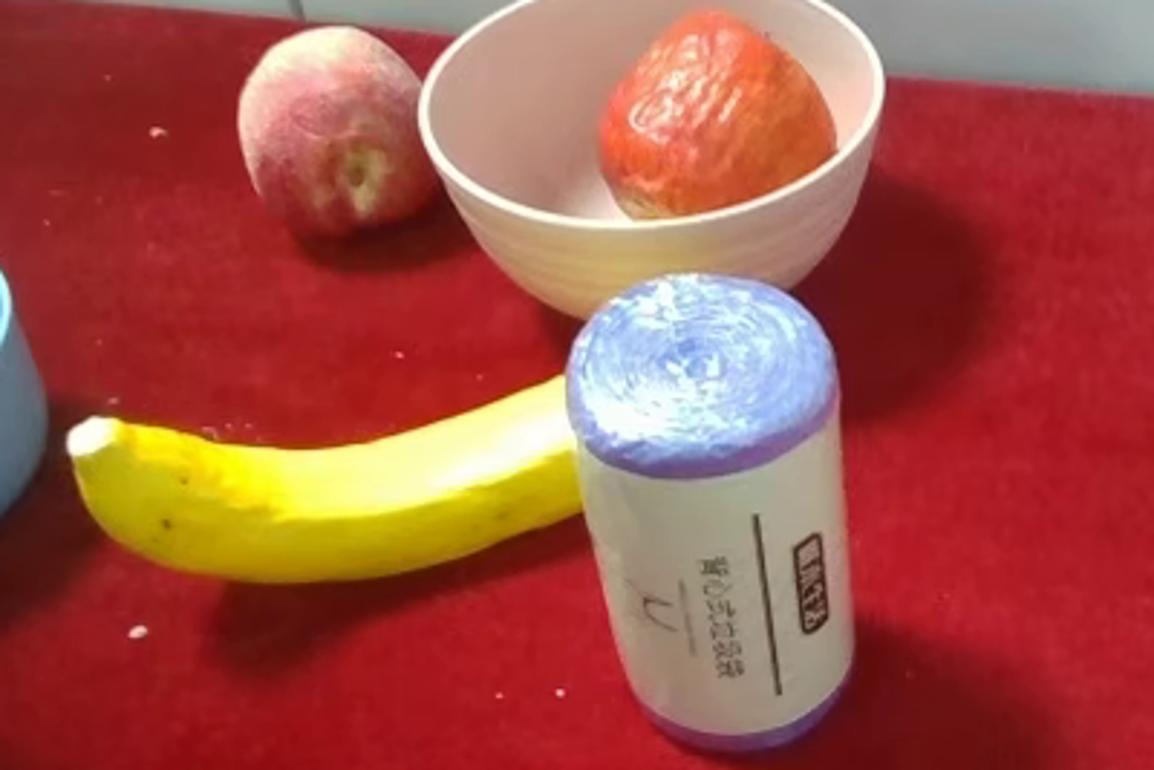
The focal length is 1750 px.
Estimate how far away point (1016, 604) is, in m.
0.476
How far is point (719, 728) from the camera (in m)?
0.436
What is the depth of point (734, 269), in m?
0.512
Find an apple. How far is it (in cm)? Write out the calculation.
Pixel: (719, 119)
Endpoints: (602, 166), (801, 67)
Size in the image = √((801 - 602)² + (166 - 67)²) = 222 px
True size ≈ 7.0 cm
Distance = focal length × true size / size in the image = 1750 × 7.0 / 222 = 55.2 cm
